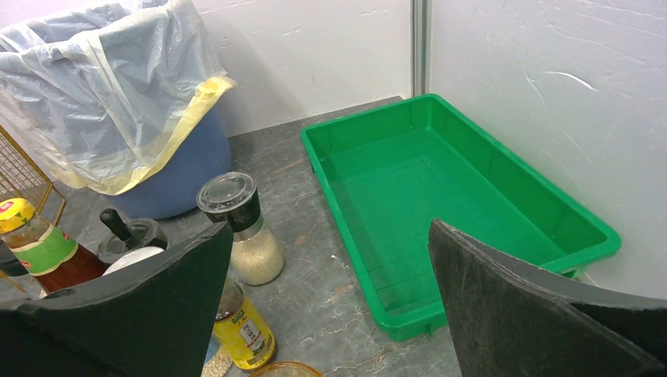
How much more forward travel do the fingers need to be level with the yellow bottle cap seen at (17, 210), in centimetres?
8.3 cm from the fingertips.
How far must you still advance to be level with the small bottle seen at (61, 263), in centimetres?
6.2 cm along the approach axis.
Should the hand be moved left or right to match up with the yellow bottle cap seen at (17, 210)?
Pretty sure it's left.
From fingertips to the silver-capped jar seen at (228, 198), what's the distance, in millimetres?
Around 216 mm to the silver-capped jar seen at (228, 198).
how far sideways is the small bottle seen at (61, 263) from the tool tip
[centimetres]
I'd say 24.7 cm to the left.
